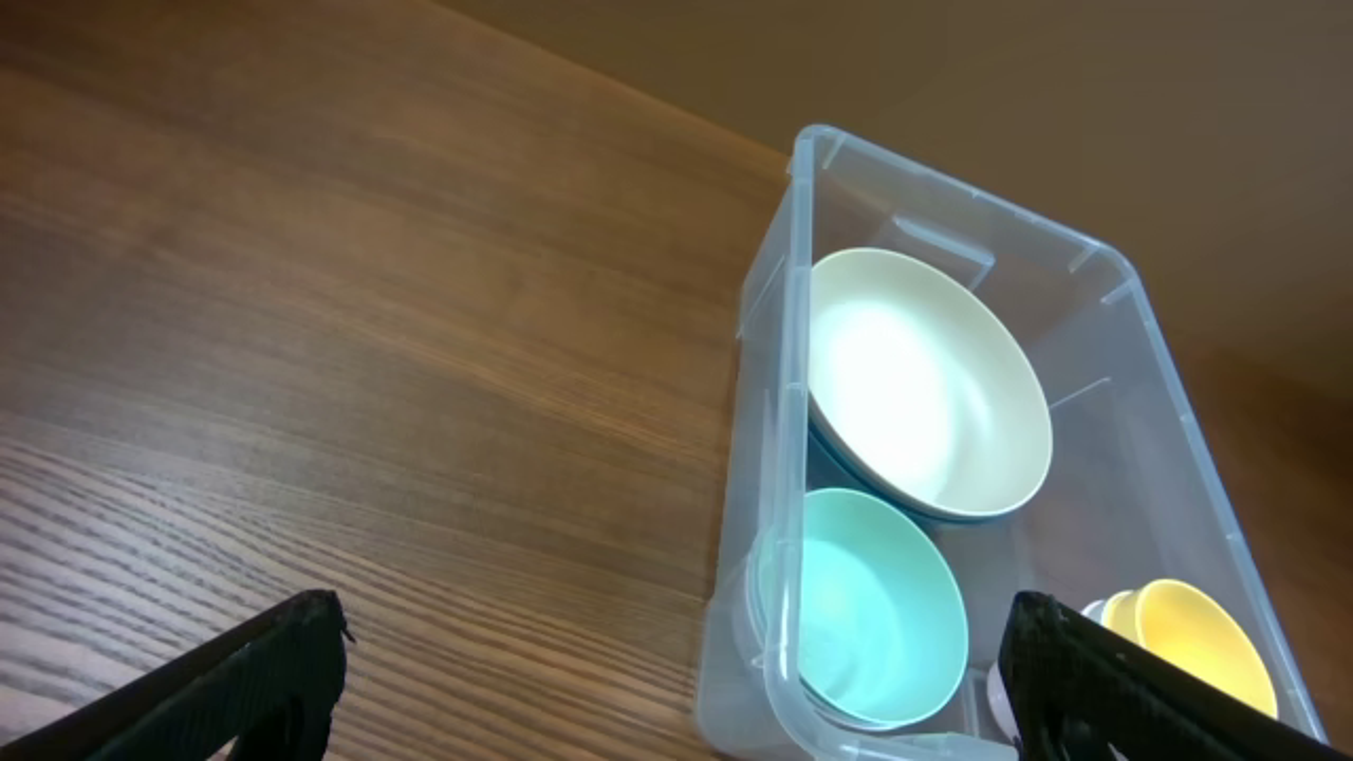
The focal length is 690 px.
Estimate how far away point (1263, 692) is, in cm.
32.6
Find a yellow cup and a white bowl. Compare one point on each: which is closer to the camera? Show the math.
Yellow cup: at (1168, 616), depth ≈ 33.3 cm
White bowl: at (933, 419), depth ≈ 49.9 cm
Depths: 33.3 < 49.9
Closer: yellow cup
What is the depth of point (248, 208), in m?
0.436
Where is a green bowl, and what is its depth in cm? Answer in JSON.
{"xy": [880, 601], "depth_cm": 39.5}
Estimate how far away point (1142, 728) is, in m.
0.068
